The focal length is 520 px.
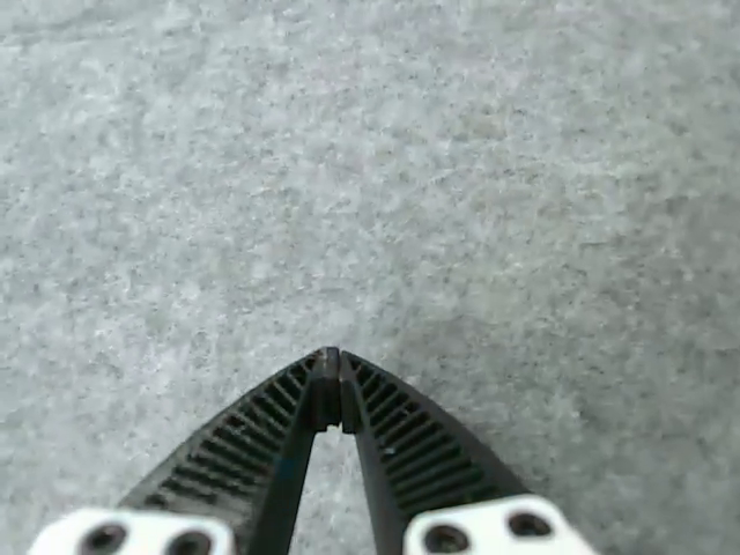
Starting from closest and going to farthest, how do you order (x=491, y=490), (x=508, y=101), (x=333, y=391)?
(x=491, y=490) < (x=333, y=391) < (x=508, y=101)

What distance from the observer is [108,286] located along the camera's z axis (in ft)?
0.54

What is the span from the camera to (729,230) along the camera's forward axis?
12.9 cm

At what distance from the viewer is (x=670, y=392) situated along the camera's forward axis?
12.7 cm

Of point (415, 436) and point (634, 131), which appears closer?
point (415, 436)

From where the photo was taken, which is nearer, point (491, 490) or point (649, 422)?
point (491, 490)

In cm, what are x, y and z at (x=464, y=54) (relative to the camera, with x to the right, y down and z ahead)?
(3.0, -6.2, 15.1)

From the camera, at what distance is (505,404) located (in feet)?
0.44

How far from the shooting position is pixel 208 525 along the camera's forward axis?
7.3 cm

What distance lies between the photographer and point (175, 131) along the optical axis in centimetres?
16.8

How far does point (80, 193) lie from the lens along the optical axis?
0.17 m

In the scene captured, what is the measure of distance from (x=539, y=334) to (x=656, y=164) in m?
0.05

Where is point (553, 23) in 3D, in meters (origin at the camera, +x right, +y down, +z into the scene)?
(0.054, -0.069, 0.147)

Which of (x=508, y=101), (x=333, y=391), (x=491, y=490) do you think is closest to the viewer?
(x=491, y=490)

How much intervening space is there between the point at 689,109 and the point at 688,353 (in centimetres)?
6.2

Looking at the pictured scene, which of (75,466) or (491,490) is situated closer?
(491,490)

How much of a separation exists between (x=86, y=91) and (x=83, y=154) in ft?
0.07

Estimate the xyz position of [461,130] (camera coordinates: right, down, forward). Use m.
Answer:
(0.029, -0.040, 0.147)

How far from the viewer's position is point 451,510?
0.08 m

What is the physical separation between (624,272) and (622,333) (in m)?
0.01

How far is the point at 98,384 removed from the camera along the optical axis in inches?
6.28

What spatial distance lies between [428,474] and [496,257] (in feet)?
0.23

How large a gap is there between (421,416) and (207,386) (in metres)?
0.07
